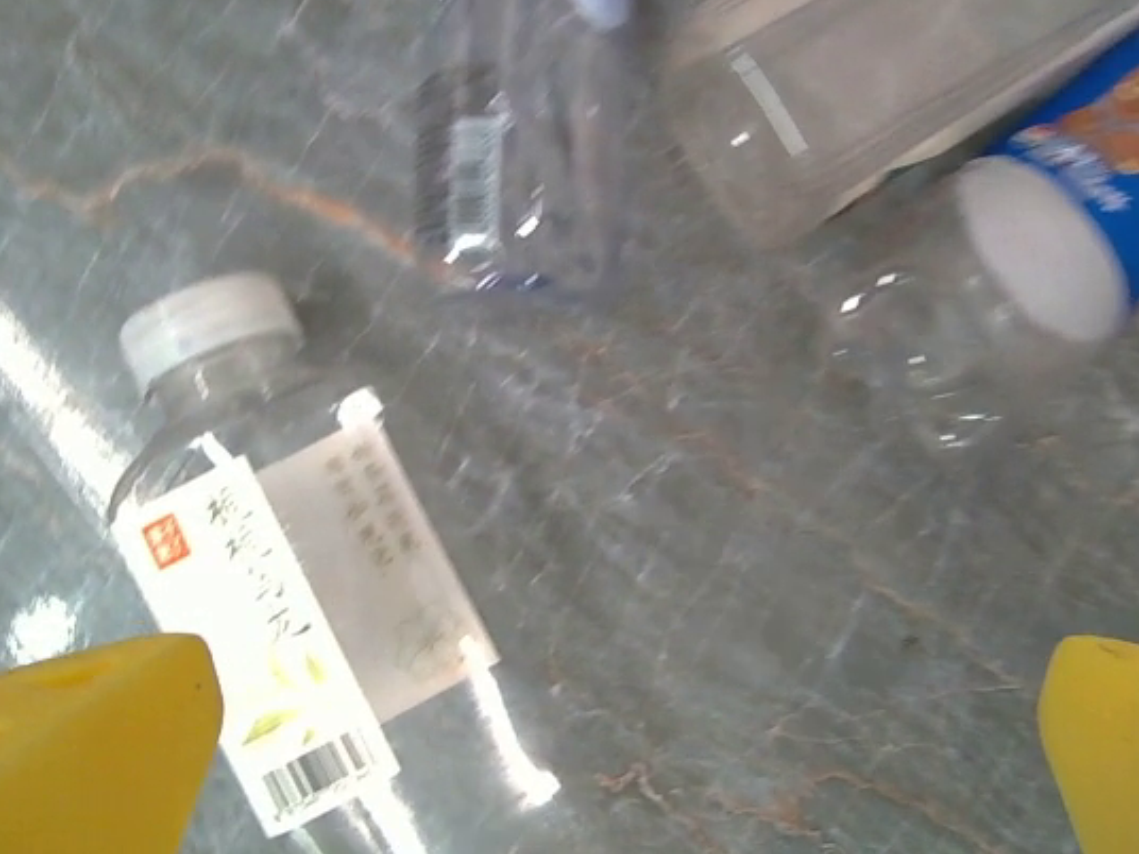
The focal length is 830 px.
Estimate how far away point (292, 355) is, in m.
0.219
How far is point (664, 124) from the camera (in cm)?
25.3
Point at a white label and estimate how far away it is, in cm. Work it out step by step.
Position in the image: (217, 570)
Edge pixels: (176, 491), (337, 804)
Size in pixels = sqrt((337 - 176)^2 + (804 - 491)^2) = 352 px
True size: about 8.0 cm
Distance from the camera = focal length * true size / size in pixels = 830 * 8.0 / 352 = 18.9 cm
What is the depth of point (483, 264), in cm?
19.1
